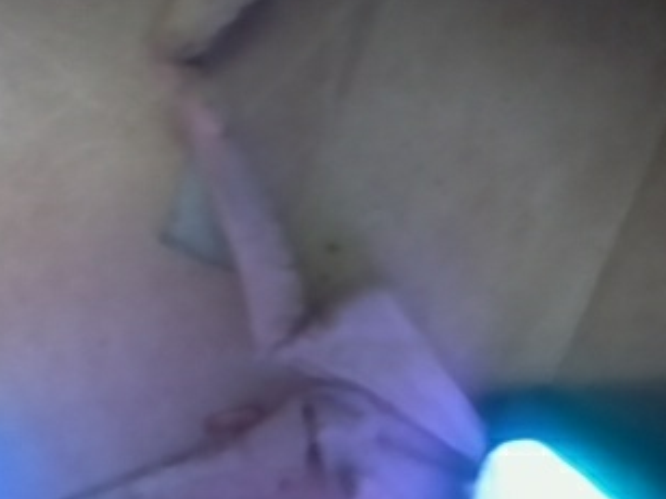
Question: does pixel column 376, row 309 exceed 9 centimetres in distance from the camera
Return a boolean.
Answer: false

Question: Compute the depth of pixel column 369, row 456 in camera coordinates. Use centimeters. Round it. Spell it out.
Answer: seven centimetres

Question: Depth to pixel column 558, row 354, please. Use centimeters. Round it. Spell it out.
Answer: seven centimetres

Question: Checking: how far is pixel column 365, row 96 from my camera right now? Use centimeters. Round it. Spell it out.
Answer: seven centimetres

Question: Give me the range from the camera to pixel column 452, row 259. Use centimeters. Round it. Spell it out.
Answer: seven centimetres

